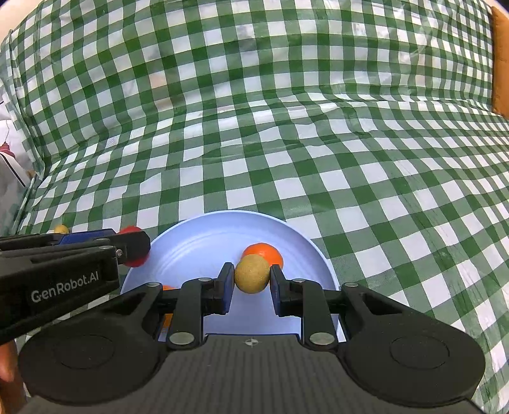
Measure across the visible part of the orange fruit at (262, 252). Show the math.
Real size: about 3.3 cm
Endpoints: (246, 248), (282, 258)
Apparent size = sqrt((282 - 246)^2 + (258 - 248)^2) = 37 px
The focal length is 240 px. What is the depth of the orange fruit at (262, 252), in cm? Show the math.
Distance = focal length * real size / apparent size = 240 * 3.3 / 37 = 21.4 cm
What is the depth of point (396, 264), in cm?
21.2
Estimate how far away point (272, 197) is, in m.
0.280
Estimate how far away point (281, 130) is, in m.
0.359
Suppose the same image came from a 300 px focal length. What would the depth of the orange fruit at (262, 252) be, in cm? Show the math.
Distance = focal length * real size / apparent size = 300 * 3.3 / 37 = 26.8 cm
